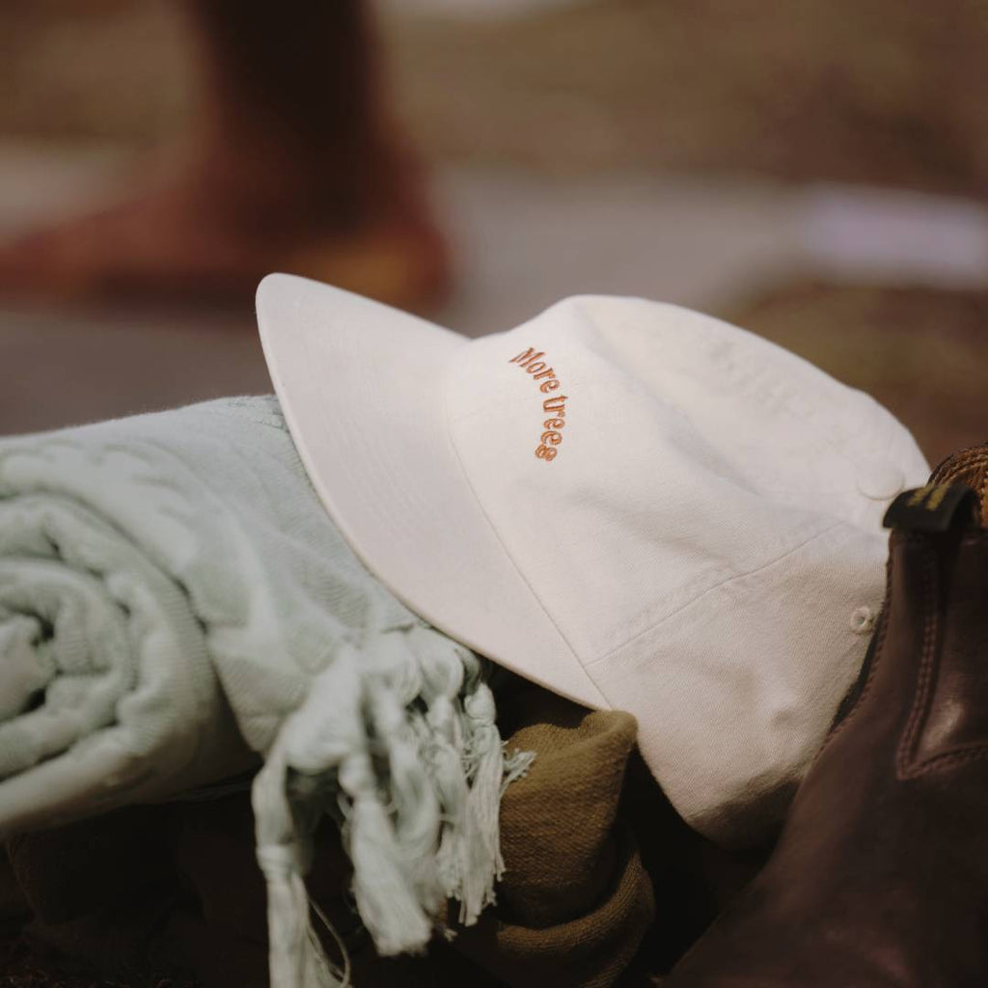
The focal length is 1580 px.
The object referred to as the hat brim at pixel (402, 470) is roughly 19 centimeters long.
The z-distance from the camera to the fringed tassel at pixel (379, 867) is 47 centimeters.
From the look of it, the hat brim at pixel (402, 470) is 56 centimeters from the camera.
